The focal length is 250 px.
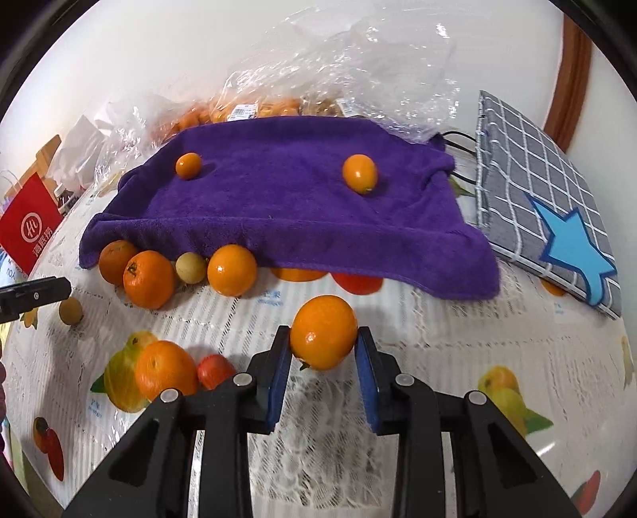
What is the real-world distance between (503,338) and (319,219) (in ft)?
0.551

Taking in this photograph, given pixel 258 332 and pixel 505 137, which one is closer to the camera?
pixel 258 332

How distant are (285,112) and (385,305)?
0.330 m

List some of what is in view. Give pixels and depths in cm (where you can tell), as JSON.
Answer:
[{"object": "purple towel", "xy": [295, 207], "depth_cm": 20.4}, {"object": "lace tablecloth", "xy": [458, 319]}]

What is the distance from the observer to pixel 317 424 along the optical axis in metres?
0.112

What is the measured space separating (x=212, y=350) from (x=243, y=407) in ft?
0.279

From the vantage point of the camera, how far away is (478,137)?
0.251m

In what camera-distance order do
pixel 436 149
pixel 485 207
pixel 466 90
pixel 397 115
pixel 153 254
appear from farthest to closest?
pixel 466 90, pixel 397 115, pixel 436 149, pixel 485 207, pixel 153 254

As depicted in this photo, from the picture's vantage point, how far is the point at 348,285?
0.166 m

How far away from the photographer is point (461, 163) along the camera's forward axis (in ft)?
0.889

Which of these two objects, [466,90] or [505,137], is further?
[466,90]

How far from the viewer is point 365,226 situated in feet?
0.481

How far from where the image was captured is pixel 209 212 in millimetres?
206

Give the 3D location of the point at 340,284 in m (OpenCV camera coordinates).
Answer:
(0.012, 0.009, 0.166)

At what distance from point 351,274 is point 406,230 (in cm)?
4.9

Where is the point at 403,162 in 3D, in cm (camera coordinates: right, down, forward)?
(9.1, -12.2, 24.8)

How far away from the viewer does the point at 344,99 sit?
0.294 m

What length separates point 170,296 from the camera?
0.152 m
